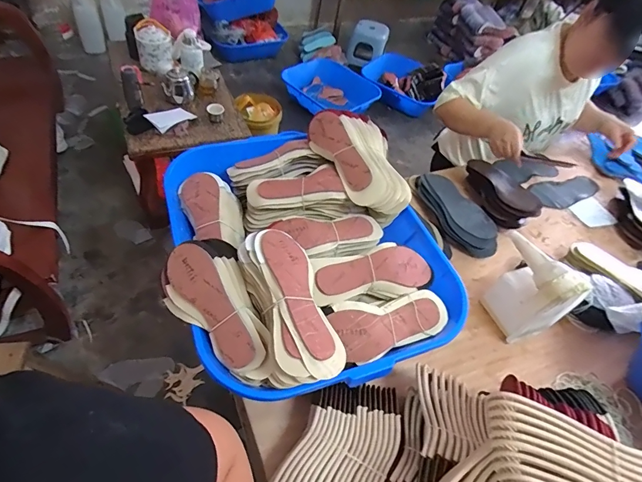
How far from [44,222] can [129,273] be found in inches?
16.19

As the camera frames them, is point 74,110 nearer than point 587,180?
No

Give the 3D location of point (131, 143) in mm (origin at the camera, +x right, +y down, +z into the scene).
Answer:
(-730, -376, 1373)

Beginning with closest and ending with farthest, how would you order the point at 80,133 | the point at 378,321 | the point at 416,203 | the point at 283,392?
the point at 283,392, the point at 378,321, the point at 416,203, the point at 80,133

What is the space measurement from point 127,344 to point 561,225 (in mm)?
1547

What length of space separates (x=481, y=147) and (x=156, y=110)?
51.54 inches

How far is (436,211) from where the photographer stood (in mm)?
1061

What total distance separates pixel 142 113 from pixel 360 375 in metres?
1.437

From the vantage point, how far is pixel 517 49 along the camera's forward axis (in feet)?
3.881

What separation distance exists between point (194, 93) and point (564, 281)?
5.040 ft

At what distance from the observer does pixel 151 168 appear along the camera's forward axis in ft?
4.948

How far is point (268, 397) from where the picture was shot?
21.67 inches

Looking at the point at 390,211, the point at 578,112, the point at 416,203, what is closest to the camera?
the point at 390,211

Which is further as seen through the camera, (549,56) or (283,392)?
(549,56)

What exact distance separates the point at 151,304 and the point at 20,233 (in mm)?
518

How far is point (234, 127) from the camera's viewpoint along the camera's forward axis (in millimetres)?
1585

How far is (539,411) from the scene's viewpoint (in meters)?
0.496

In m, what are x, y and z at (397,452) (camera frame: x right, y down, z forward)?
(0.129, 0.359, 0.641)

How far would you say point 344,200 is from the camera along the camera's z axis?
826mm

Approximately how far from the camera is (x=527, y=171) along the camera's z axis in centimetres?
126.9

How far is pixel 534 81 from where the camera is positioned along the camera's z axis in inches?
47.23

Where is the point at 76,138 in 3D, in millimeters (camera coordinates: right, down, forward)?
(-1317, -551, 1899)

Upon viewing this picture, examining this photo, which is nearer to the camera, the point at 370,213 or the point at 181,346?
the point at 370,213
